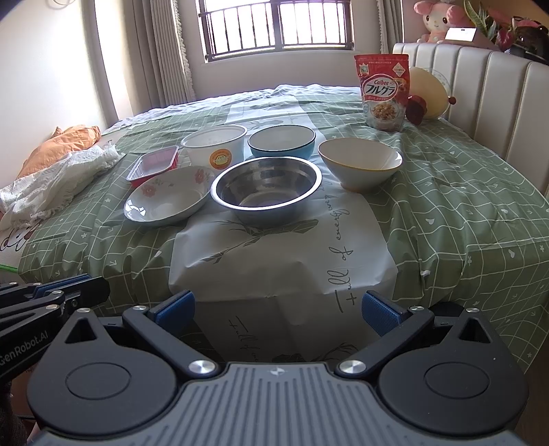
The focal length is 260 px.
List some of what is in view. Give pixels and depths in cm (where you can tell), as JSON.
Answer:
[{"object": "headboard", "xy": [497, 102]}, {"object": "floral plate", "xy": [168, 201], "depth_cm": 47.8}]

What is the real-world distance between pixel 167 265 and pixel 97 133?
1342mm

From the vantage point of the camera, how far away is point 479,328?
0.061 meters

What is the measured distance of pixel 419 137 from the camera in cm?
61.2

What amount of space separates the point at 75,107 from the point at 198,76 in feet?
4.218

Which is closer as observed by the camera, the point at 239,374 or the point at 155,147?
the point at 239,374

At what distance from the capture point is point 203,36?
1.857 metres

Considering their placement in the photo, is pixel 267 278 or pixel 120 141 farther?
pixel 120 141

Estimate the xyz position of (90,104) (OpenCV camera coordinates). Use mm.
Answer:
(-1364, -925, 1324)

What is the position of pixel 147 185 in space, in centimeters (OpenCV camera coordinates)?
(-27.6, -9.9, 48.9)

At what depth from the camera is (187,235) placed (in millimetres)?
359

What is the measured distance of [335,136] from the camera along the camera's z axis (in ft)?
2.127

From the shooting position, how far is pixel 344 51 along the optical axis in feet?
6.187

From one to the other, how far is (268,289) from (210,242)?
0.350 feet

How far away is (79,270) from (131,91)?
222.0cm

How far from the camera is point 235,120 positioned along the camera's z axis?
0.872m

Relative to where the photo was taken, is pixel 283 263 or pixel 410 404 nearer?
pixel 410 404

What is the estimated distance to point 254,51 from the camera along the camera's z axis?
1.980 metres
